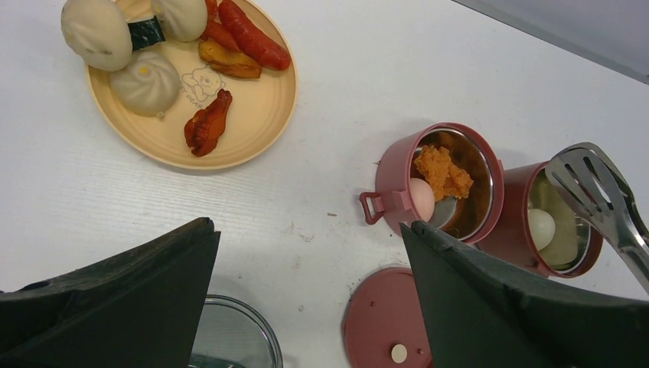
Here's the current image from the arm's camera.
Measure how far the yellow plate at (x=264, y=97) is from the gripper's fingertips. Roughly is fine.

About 10 inches.

gripper pushed 20 inches where it points... still short of the red sausage at (x=258, y=46)? Reply YES or NO.

NO.

How far should the hand move laterally to line up with the whitish egg at (x=542, y=224)? Roughly is fine.

12 inches right.

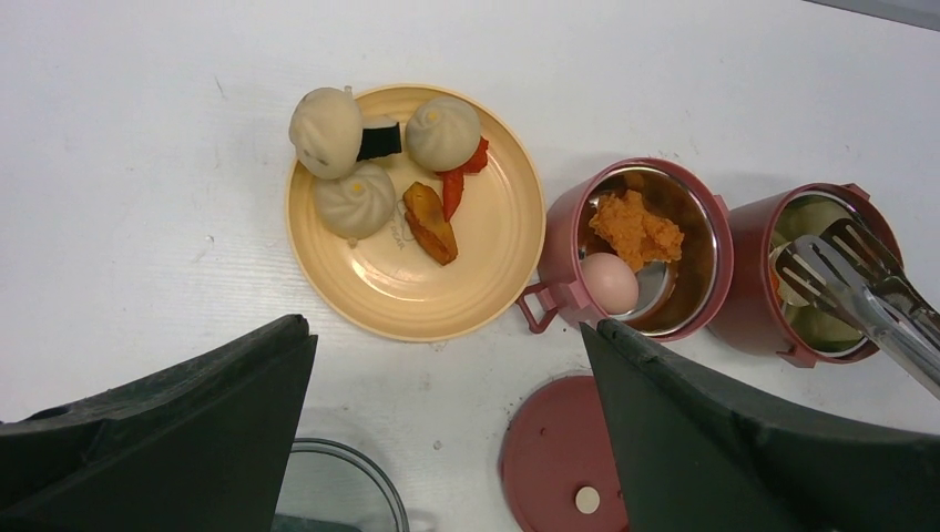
Measure how far the yellow plate at (x=416, y=299) is from the gripper's fingertips. Roughly is fine.

About 9 inches.

gripper pushed 14 inches where it points... still short of the whitish egg at (x=612, y=285)? Reply YES or NO.

NO.

How far should the hand move laterally to line up with the whitish egg at (x=612, y=285)? Roughly is fine.

5 inches right.

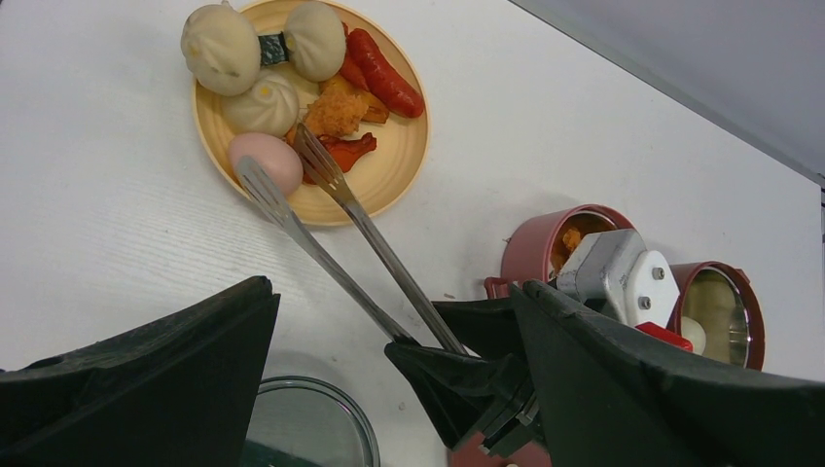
Measure how far the yellow plate at (x=382, y=175) is from the gripper's fingertips. Roughly is fine.

About 10 inches.

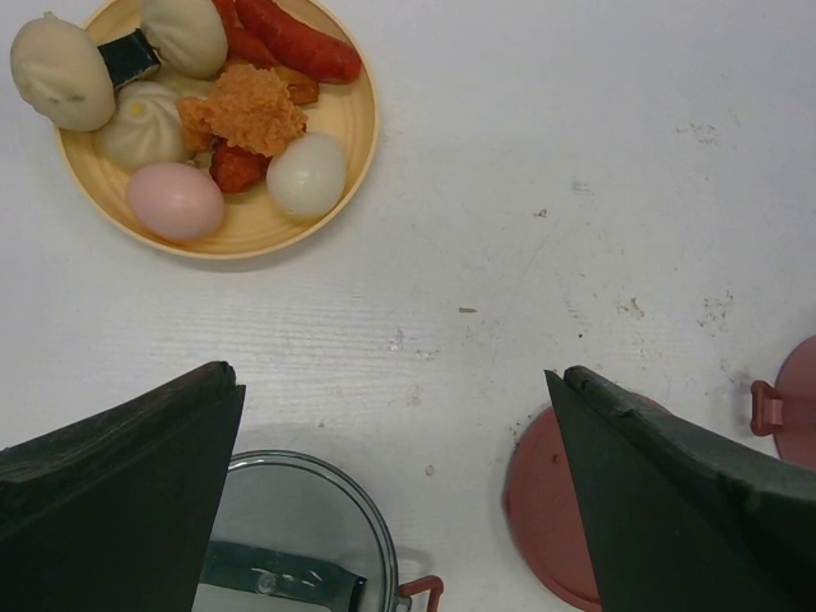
Measure how far the whitish egg at (x=309, y=168) is from the gripper's fingertips. Roughly is fine.

About 9 inches.

